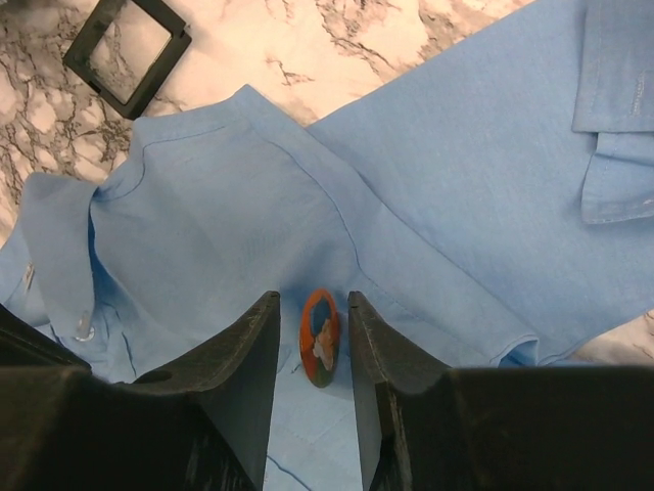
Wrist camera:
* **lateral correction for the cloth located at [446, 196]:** right
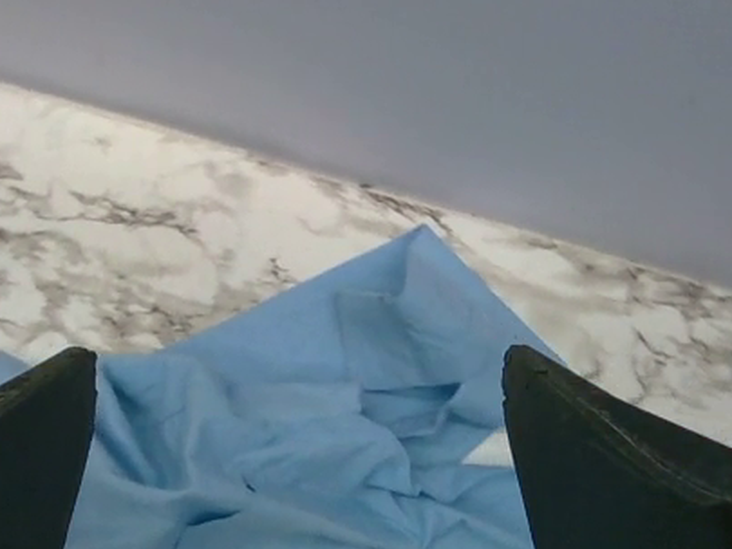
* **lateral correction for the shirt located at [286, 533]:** left
